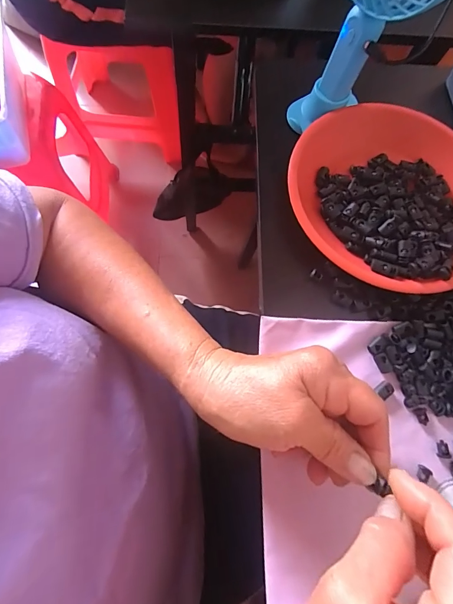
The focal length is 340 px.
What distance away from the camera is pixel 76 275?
0.934ft

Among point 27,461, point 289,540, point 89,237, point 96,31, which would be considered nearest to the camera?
point 27,461

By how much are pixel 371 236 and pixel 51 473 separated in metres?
0.290

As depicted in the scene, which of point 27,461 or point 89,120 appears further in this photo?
point 89,120

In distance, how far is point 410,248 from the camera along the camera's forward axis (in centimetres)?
29.6

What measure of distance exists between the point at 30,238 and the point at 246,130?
0.503 m

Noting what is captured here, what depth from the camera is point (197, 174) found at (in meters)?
0.826

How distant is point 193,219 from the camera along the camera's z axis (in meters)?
1.081

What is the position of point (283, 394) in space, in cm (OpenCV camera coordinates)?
(3.2, 4.8, 21.5)

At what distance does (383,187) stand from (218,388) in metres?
0.243

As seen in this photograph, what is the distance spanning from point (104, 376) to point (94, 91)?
4.631 feet

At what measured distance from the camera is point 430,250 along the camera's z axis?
0.295 metres

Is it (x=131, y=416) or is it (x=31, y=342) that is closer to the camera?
(x=31, y=342)

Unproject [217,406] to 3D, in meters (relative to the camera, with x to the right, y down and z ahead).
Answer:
(-0.006, 0.059, 0.229)

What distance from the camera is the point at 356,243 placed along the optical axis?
12.14 inches

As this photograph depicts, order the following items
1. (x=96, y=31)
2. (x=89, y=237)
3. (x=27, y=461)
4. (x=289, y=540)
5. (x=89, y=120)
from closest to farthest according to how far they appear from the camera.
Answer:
1. (x=27, y=461)
2. (x=289, y=540)
3. (x=89, y=237)
4. (x=96, y=31)
5. (x=89, y=120)

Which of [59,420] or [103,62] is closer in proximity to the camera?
[59,420]

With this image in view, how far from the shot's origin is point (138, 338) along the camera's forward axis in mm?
264

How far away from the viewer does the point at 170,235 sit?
1.109 meters

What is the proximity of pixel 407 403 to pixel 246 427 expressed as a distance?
14.8 centimetres

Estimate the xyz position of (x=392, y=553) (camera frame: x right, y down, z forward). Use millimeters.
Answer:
(78, 113, 193)

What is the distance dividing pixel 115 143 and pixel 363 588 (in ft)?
3.973

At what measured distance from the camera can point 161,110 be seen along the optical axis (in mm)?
972
